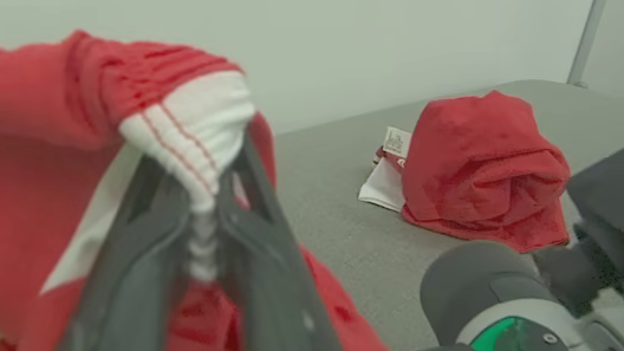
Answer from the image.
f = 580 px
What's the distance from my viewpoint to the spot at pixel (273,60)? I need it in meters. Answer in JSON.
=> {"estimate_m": 0.845}
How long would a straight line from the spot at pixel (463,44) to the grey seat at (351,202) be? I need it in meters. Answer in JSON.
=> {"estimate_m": 0.687}
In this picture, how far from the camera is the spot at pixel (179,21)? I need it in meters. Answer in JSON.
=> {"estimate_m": 0.688}
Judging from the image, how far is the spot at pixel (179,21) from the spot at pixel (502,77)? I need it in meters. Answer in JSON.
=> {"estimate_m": 0.883}
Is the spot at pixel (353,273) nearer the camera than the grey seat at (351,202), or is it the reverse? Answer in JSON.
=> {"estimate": "spot at pixel (353,273)"}
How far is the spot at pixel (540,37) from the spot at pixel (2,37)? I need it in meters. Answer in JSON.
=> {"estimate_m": 1.097}
